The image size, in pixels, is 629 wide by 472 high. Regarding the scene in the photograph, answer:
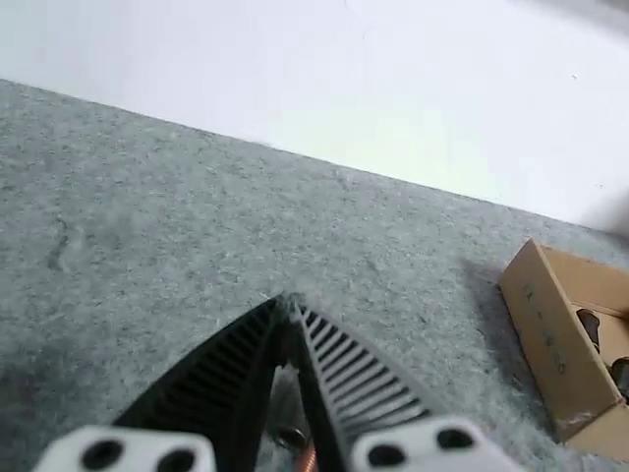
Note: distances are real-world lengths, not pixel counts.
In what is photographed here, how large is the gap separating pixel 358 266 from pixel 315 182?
0.391ft

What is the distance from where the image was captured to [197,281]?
282 mm

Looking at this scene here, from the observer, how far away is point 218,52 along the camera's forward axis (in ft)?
1.314

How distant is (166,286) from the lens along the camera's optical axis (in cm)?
27.1

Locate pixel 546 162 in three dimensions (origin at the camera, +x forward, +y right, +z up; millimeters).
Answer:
(495, 259, 81)

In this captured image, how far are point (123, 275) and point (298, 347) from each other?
19.2cm

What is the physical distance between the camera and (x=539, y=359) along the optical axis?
1.012 ft

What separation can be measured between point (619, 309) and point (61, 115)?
0.520m

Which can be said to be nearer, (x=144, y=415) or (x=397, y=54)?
(x=144, y=415)

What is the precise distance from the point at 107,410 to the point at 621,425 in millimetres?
273

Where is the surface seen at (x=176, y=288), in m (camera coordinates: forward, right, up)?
(0.273, -0.084, -0.032)

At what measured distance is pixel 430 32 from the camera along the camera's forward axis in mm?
401

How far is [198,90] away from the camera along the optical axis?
42.0 cm

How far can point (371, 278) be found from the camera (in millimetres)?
339

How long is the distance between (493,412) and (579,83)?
0.345 meters

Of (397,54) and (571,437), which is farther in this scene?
(397,54)

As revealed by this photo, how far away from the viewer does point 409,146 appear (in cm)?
47.0

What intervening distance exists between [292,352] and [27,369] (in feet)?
0.526

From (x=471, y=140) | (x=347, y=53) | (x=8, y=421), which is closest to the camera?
(x=8, y=421)

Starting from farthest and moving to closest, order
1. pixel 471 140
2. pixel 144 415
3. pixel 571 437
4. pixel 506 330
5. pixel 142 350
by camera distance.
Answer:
pixel 471 140, pixel 506 330, pixel 571 437, pixel 142 350, pixel 144 415

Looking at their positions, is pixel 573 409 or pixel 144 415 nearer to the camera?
pixel 144 415

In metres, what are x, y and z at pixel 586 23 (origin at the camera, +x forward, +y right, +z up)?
(0.404, 0.249, 0.195)

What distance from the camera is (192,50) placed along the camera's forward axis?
398mm
